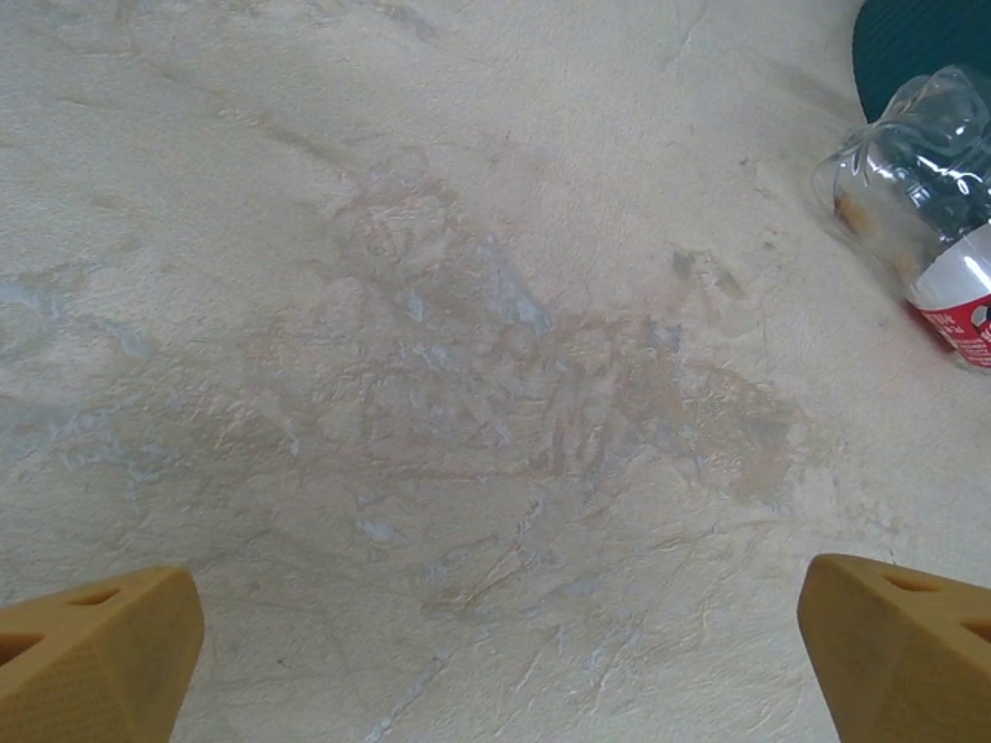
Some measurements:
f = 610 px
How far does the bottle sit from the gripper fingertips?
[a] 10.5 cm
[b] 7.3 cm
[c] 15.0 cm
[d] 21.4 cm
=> [d]
